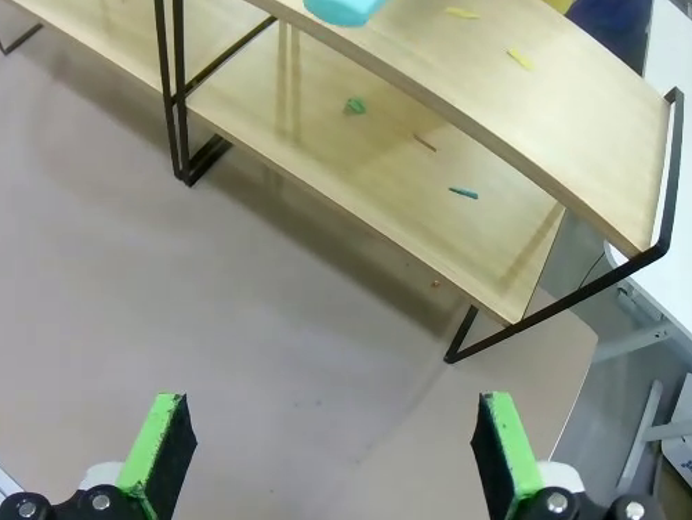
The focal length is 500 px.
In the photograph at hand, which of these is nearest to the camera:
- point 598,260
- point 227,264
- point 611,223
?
point 611,223

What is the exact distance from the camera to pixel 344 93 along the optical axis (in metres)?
0.515

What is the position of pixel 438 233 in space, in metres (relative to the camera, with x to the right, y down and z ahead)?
(0.089, -0.026, 0.474)

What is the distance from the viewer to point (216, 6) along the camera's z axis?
20.74 inches

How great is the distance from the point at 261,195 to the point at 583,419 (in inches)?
55.91

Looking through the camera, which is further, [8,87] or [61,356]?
[8,87]

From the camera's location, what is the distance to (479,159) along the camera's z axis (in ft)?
1.709

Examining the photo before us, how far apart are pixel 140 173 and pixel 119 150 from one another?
5.0cm

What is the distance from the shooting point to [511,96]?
0.319 m

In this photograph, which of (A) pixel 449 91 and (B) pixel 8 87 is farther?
(B) pixel 8 87

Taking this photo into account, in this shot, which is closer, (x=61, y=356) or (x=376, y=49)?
(x=376, y=49)

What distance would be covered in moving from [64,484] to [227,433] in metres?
0.198

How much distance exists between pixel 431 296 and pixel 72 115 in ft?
1.815

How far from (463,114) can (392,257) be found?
34.5 cm

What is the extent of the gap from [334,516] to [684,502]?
1.773 meters

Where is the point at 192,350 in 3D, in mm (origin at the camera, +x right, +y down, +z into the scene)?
(-173, 102, 535)

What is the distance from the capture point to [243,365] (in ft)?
1.781

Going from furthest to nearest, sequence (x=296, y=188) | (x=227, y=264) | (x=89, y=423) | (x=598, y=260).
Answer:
(x=598, y=260) > (x=296, y=188) > (x=227, y=264) > (x=89, y=423)

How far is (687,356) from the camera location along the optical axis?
1711 mm

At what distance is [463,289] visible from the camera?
0.458 m

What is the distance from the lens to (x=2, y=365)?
0.472 m

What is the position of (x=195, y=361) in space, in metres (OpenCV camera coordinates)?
(-0.169, 0.114, 0.532)

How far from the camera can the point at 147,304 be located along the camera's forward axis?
542 millimetres
